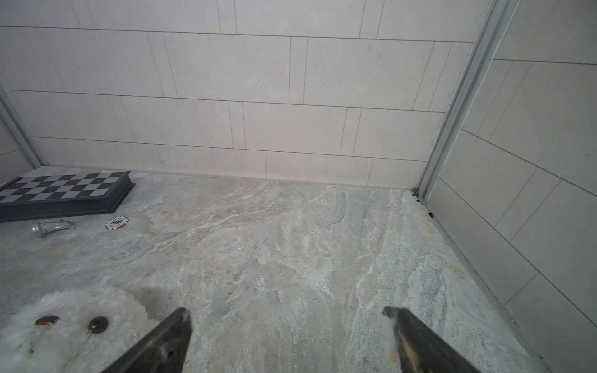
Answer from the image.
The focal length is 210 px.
**Tell me: pixel 517,266 or pixel 41,152, which is nearer the camera?**
pixel 517,266

**is pixel 106,258 closer than 80 centimetres to the camera**
yep

**Quick sanity check: pixel 390,325 more than 13 centimetres out from the camera?**
yep

